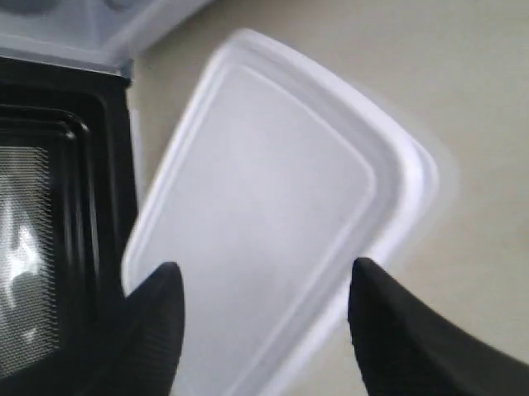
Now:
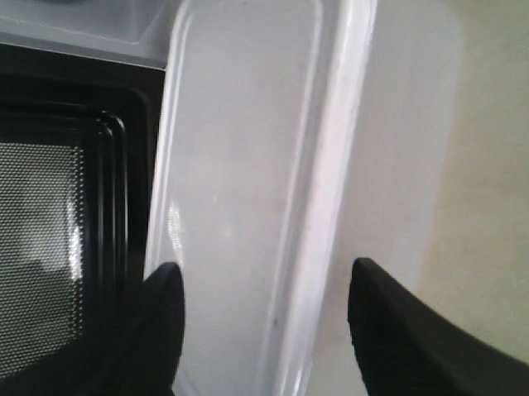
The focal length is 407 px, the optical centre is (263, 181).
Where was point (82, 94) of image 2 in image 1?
[43, 98]
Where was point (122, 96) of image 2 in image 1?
[80, 99]
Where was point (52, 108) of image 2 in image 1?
[15, 112]
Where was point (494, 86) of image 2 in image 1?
[404, 94]
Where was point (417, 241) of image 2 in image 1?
[357, 204]
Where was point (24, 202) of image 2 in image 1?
out of view
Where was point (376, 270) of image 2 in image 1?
on the gripper
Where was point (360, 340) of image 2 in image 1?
on the gripper
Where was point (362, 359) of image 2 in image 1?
on the gripper
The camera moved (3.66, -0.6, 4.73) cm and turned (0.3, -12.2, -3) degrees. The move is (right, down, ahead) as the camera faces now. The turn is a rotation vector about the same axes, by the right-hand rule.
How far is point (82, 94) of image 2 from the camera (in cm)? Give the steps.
Same point in image 1: (43, 98)
Lens distortion: small
With the camera's turn undone = (43, 98) rotated by (-0.3, 12.2, 3) degrees = (149, 99)
Parallax in x = 149 - 82 = 67 px
Pixels from centre = 149 - 263 = -114 px
Depth = (focal length × move right - pixels from centre × move ahead) / parallax = (407 × 3.66 - (-114) × 4.73) / 67 = (1489.62 - (-539.22)) / 67 = 2028.84 / 67 = 30.3 cm
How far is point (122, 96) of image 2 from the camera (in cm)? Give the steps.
Same point in image 1: (80, 99)
Lens distortion: small
With the camera's turn undone = (80, 99) rotated by (-0.3, 12.2, 3) degrees = (181, 100)
Parallax in x = 181 - 122 = 59 px
Pixels from centre = 181 - 263 = -82 px
Depth = (focal length × move right - pixels from centre × move ahead) / parallax = (407 × 3.66 - (-82) × 4.73) / 59 = (1489.62 - (-387.86)) / 59 = 1877.48 / 59 = 31.8 cm
